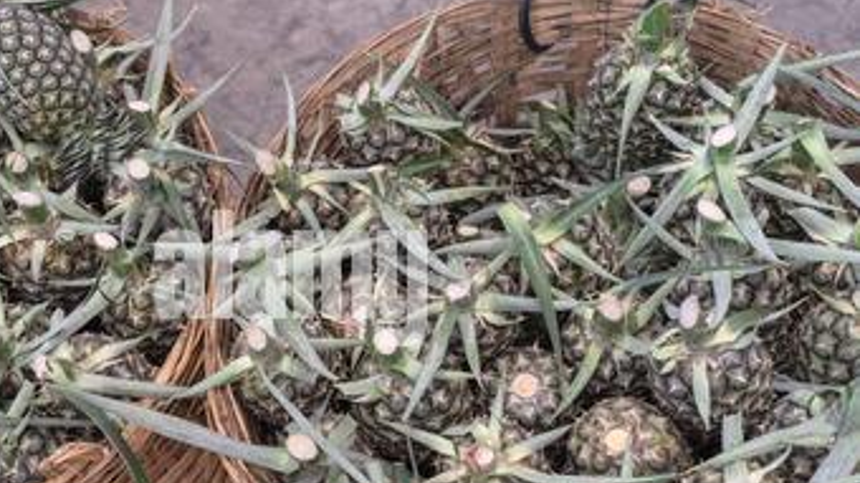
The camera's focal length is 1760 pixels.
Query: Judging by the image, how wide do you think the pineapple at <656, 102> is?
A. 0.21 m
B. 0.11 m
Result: B.
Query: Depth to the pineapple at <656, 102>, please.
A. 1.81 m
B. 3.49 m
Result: A.
